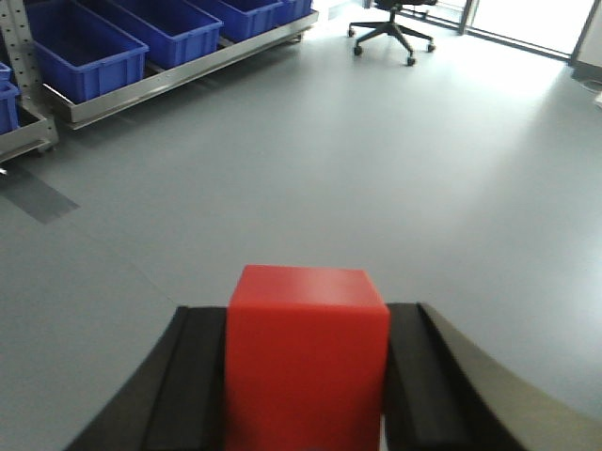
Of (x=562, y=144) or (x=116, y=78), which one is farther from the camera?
(x=562, y=144)

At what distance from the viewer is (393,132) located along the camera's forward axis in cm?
236.1

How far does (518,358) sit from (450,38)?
2.971 m

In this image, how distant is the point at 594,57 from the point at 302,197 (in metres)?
2.515

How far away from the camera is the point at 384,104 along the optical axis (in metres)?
2.600

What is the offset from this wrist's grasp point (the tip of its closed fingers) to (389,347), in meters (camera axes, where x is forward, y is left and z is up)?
(0.005, -0.024, -0.007)

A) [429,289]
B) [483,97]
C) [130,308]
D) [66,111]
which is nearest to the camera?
[130,308]

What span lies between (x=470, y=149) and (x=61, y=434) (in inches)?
79.06

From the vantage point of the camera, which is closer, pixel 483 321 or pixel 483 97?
pixel 483 321

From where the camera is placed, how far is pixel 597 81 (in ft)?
10.416

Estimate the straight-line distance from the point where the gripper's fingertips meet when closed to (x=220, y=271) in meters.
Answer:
1.407

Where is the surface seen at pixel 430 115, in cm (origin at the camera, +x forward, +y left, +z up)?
(254.6, -70.9, 52.3)

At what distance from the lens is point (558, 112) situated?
2.730m

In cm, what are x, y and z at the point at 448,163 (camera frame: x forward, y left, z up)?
(215.3, -68.2, 21.7)

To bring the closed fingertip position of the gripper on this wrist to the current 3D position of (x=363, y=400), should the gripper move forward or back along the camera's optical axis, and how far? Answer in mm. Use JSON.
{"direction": "back", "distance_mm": 21}

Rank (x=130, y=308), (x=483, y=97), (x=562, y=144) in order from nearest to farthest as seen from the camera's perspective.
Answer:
(x=130, y=308), (x=562, y=144), (x=483, y=97)

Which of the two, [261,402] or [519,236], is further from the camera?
[519,236]

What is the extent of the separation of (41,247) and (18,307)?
0.244 meters

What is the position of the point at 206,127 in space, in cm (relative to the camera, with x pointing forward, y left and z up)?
(221.8, 44.6, 39.8)

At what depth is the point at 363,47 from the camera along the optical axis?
333.6 centimetres

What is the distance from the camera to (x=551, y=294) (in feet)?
5.084

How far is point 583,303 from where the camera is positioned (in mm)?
1536

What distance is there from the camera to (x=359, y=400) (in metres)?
0.099

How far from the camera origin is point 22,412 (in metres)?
1.088

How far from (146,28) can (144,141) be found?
0.492 m

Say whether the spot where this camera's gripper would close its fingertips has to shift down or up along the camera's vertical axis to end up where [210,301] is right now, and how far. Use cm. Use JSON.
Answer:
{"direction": "down", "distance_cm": 24.1}

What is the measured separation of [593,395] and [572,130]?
5.744 ft
